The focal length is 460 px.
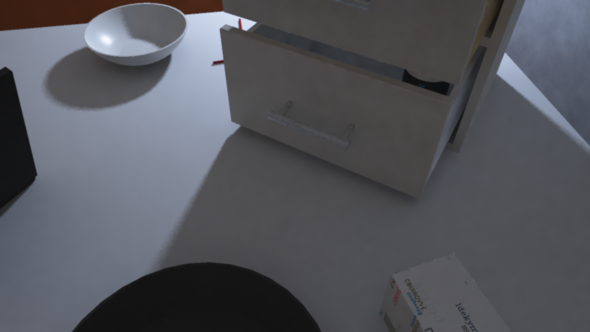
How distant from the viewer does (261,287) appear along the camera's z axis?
0.43 m

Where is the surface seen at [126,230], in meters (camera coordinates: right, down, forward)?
(-0.194, 0.074, 0.522)

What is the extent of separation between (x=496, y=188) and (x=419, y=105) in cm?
19.3

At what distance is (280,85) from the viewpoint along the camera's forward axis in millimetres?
537

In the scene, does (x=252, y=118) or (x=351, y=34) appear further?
(x=252, y=118)

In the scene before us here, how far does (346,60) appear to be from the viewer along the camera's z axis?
0.73 m

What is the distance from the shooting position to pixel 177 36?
2.539 feet

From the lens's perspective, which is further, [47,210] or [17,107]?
[47,210]

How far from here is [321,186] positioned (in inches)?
22.40

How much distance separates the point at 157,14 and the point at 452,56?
56.9 cm

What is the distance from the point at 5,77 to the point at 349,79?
12.84 inches

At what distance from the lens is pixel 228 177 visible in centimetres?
57.9

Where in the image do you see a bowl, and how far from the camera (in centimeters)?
[135,33], 79.8 centimeters

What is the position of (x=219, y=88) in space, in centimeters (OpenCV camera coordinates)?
(-11.7, -12.0, 70.5)

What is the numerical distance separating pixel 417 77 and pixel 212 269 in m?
0.34

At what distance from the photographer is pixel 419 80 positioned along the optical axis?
571mm

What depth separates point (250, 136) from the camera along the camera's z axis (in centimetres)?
63.2

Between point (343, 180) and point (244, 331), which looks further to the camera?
point (343, 180)
